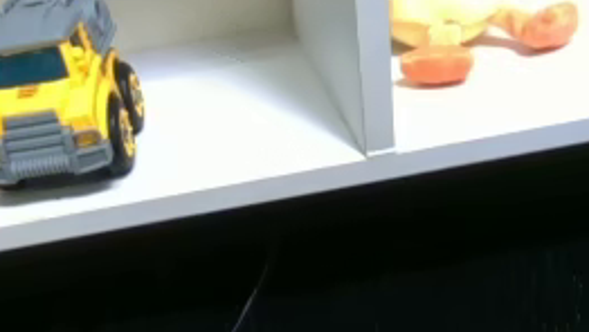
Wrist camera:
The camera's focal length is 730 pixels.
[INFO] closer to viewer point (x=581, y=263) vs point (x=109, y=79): point (x=109, y=79)
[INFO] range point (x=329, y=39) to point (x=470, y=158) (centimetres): 9.0
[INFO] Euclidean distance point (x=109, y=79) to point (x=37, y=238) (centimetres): 7.4
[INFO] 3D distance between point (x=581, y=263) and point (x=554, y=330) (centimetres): 6.0
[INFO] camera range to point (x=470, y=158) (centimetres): 31.3
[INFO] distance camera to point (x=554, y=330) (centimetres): 34.4
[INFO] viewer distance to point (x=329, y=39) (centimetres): 35.4
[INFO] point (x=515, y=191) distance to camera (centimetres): 46.1
